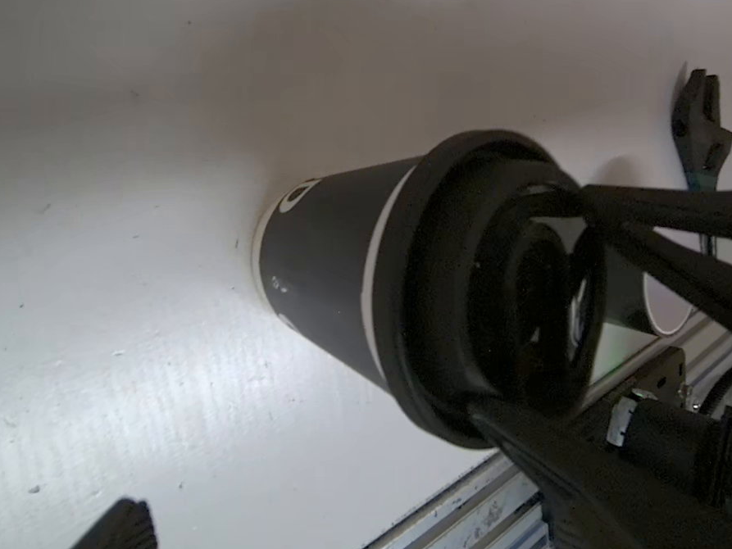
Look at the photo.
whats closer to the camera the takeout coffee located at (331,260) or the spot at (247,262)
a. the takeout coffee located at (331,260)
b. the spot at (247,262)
a.
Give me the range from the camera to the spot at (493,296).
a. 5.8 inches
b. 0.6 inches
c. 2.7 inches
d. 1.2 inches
a.
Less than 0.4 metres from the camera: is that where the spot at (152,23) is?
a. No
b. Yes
b.
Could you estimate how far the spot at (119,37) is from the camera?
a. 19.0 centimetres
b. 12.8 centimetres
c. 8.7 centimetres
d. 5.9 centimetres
a.
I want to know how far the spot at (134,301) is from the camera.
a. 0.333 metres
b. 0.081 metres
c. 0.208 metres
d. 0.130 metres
c.
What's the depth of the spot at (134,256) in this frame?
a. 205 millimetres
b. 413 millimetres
a.
